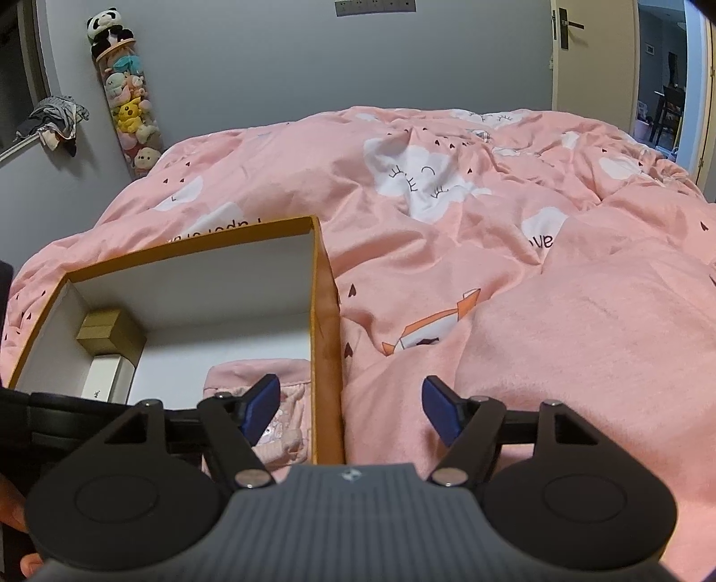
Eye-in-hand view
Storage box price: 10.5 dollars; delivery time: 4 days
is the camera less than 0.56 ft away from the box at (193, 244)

no

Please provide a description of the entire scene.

A dark robotic gripper is positioned in front of a bed covered with rumpled pink bedding printed with white cartoon shapes. An open box with a white interior and brown edges rests on the bed and holds a few items, including a pink cloth item. In the background are a grey wall, a column of plush toys topped by a panda, and an open door.

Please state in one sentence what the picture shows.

The picture shows a gripper in front of a bed with pink bedding, on which an open box containing several items has been placed.

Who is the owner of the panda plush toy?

The photo cannot show that.

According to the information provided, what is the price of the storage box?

The price of the storage box is 10.5 dollars.

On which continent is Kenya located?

Africa.

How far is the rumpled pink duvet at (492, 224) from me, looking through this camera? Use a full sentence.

From where the picture was taken, the rumpled pink duvet at (492, 224) is about 1.2 ft away.

